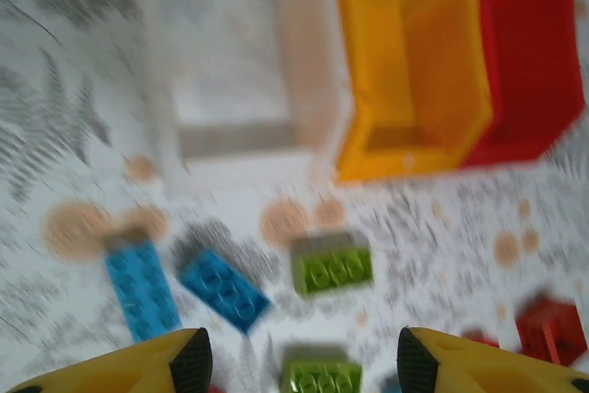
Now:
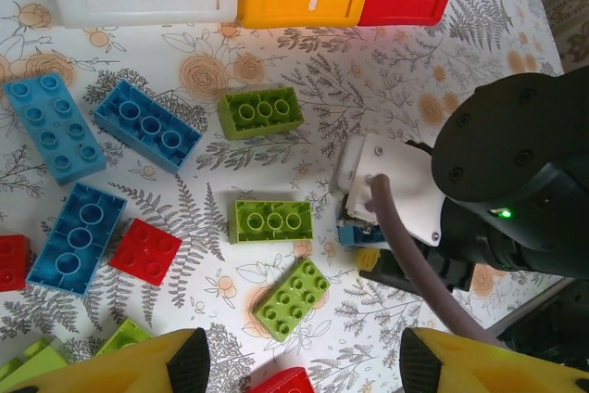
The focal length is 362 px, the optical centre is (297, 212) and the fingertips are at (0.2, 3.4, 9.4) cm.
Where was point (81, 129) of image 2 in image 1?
[164, 297]
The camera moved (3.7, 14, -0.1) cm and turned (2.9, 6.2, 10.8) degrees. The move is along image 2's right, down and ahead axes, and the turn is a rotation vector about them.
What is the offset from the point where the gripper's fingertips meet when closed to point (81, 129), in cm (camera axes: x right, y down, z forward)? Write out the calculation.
In image 1: (164, 297)
Lens distortion: small
Without the rotation = (164, 297) rotated by (-2.9, -6.2, -10.8) degrees = (137, 350)
Parallax in y = 350 - 129 = 221 px
Pixels from centre = 350 - 212 = 138 px
Depth = (focal length * move down - pixels from centre * move ahead) / parallax = (362 * 14 - 138 * (-0.1)) / 221 = (5068 - (-13.8)) / 221 = 5081.8 / 221 = 23.0 cm
Right of the camera ~ -13.9 cm
Down from the camera ~ -5.4 cm
From the fingertips = (right, down, depth) - fingertips = (-13.9, -5.4, 23.0) - (0.2, 3.4, 9.4) = (-14.1, -8.8, 13.6) cm
Would closing now pinch that exact spot? no
